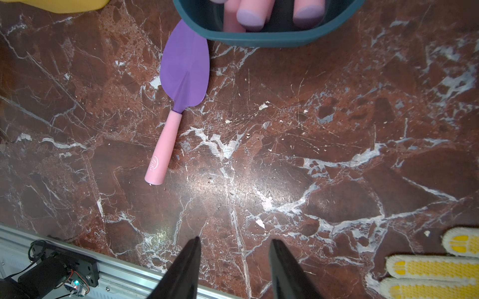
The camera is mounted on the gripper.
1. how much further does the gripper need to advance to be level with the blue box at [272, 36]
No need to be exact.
4 inches
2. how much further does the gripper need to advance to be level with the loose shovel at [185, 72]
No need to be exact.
7 inches
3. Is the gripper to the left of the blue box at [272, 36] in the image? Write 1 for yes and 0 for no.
1
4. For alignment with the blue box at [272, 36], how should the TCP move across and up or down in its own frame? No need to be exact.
Right: 1 inch; up: 4 inches
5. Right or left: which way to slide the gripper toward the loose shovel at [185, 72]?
Left
